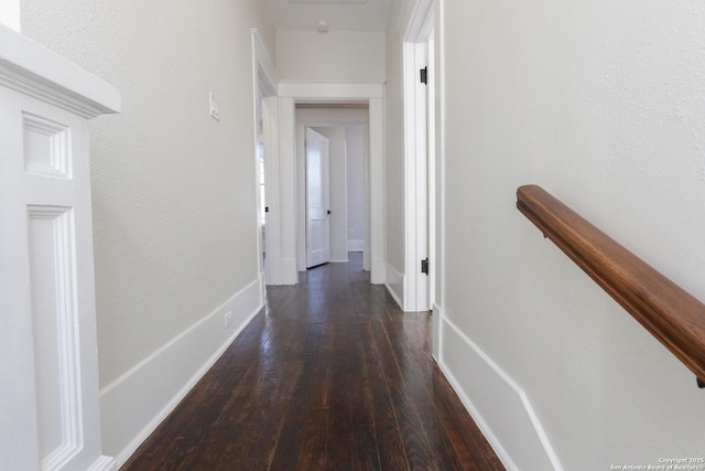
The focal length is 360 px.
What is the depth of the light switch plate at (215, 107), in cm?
195.3
